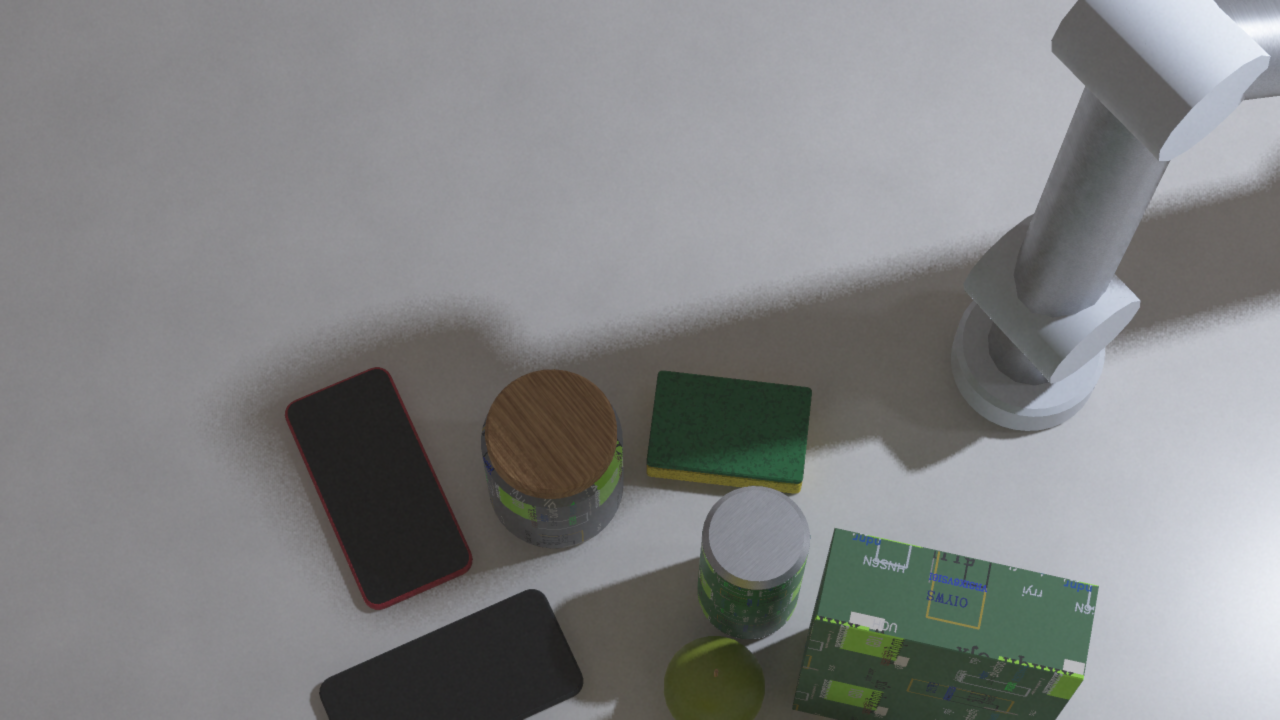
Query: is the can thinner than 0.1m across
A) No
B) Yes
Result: B
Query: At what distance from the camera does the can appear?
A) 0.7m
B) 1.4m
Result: B
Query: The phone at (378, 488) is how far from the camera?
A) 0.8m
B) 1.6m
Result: B
